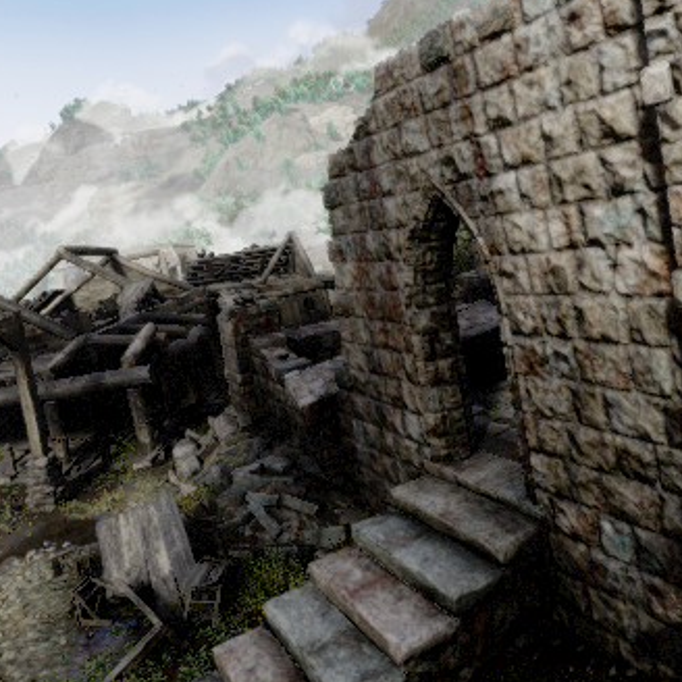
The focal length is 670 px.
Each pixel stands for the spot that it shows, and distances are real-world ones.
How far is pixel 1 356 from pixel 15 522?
6399 mm

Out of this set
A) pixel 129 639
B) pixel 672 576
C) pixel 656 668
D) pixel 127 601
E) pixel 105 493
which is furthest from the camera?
pixel 105 493

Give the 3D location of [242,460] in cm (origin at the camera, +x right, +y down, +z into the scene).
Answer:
(-235, 274, 1618)

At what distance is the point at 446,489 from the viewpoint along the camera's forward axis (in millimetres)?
9686

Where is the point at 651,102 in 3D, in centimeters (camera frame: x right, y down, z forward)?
(246, -190, 511)

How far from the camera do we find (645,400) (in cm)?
649

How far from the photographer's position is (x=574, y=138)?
20.9ft

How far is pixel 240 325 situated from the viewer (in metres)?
17.3

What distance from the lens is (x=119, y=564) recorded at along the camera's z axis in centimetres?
1193

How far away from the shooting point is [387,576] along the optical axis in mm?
8845

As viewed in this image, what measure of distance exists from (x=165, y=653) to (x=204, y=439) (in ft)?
28.9

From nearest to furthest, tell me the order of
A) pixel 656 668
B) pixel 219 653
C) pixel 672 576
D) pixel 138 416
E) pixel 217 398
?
pixel 672 576 → pixel 656 668 → pixel 219 653 → pixel 138 416 → pixel 217 398

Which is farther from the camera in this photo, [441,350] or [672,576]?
[441,350]

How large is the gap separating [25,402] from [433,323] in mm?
11121

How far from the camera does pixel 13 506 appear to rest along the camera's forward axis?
1715 centimetres

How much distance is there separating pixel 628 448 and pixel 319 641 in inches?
167

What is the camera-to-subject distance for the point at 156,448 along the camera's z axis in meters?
18.7

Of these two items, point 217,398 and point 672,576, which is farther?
point 217,398

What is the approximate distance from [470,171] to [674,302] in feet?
10.4

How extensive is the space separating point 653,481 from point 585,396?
3.38 ft

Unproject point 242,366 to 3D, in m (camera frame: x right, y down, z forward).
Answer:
(-2.57, 0.58, 17.42)

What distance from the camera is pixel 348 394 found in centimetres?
1239

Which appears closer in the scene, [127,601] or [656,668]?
[656,668]
